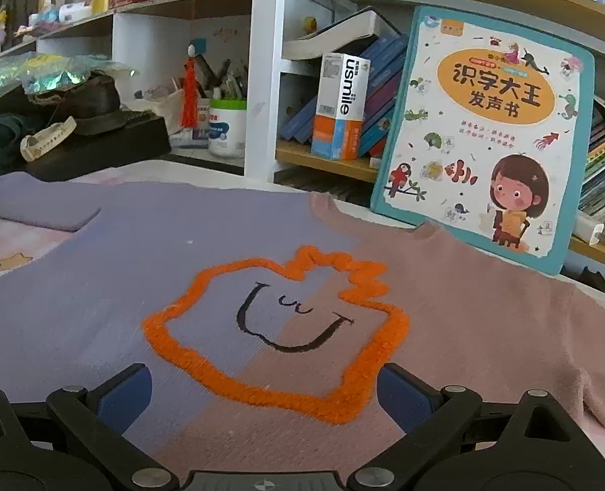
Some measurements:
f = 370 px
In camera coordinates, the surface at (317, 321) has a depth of 22.8 cm.
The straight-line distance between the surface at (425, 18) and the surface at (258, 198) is 32.2 cm.
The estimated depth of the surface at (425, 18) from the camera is 40.8 cm.
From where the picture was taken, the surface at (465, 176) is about 40.6 cm away.
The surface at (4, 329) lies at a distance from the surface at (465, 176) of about 45.5 cm.
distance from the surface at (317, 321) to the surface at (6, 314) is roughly 20.4 cm
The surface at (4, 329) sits 17.4 cm from the camera.
